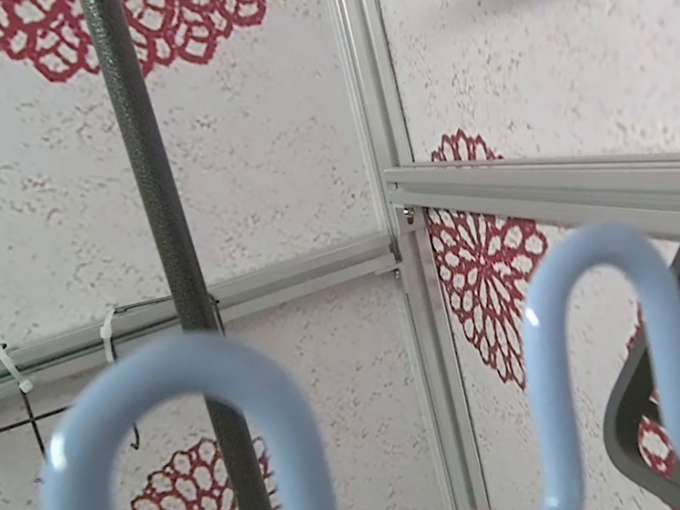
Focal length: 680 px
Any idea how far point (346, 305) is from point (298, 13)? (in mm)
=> Around 261 millimetres, point to point.
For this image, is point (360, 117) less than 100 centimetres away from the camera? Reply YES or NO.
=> YES
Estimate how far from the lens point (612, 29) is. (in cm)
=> Approximately 33.9 centimetres.
